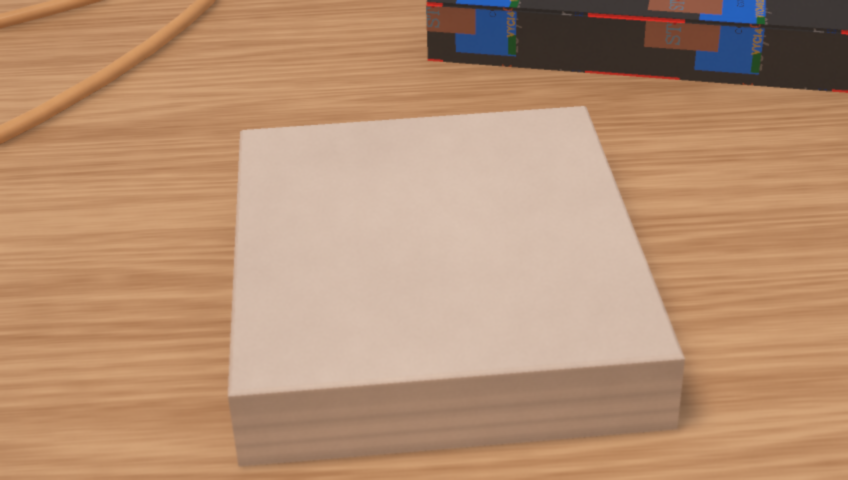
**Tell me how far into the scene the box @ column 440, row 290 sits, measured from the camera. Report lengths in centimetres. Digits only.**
30

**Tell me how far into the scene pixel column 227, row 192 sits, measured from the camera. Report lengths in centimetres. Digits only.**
38

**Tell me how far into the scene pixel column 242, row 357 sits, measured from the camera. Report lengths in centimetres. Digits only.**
28

